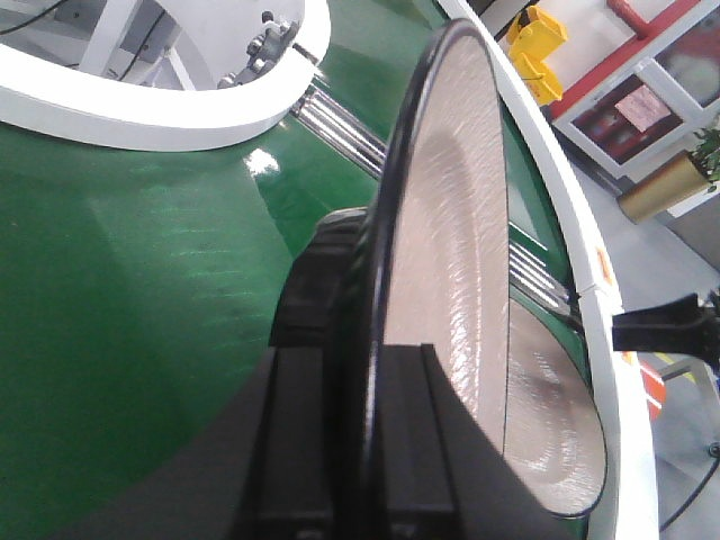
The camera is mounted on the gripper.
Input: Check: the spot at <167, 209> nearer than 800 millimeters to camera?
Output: Yes
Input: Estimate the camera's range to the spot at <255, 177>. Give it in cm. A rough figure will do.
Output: 52 centimeters
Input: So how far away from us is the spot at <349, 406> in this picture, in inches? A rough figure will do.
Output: 4 inches
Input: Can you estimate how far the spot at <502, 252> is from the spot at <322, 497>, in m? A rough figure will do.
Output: 0.21 meters
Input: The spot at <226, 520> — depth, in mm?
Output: 63 millimeters
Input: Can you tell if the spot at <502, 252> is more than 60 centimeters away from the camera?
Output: No
